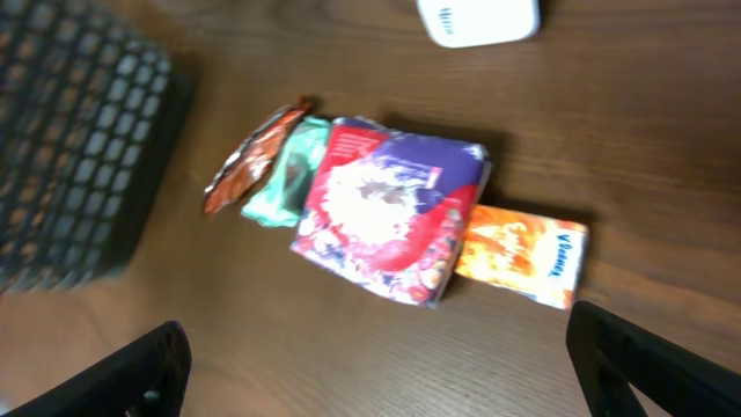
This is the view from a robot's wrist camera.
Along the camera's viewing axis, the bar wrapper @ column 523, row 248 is 24 cm out.
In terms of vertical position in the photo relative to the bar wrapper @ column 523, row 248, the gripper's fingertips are further down.
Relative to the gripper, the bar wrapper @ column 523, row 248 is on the right.
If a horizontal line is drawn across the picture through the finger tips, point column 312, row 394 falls below it.
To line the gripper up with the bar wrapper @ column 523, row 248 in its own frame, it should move 10 cm to the right and 5 cm down.
